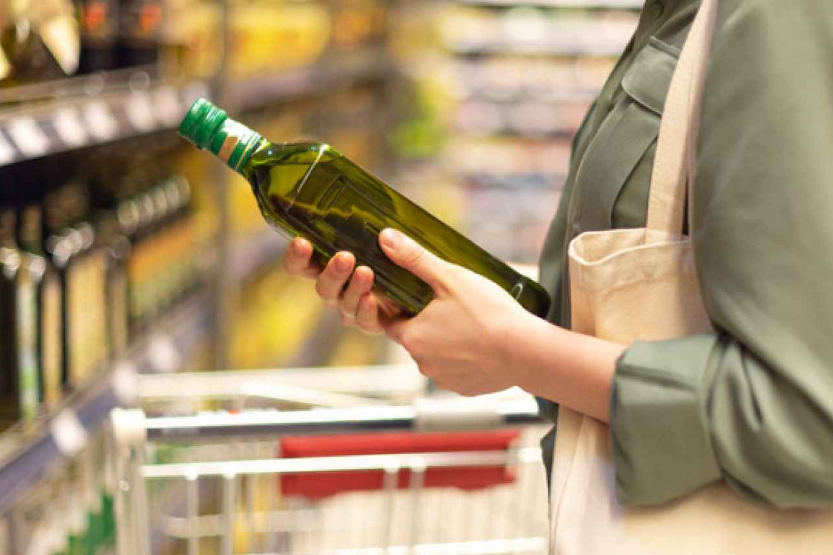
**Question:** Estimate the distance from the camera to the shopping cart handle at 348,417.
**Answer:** About 2.16 m.

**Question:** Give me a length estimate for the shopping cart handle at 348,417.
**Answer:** About 0.49 m.

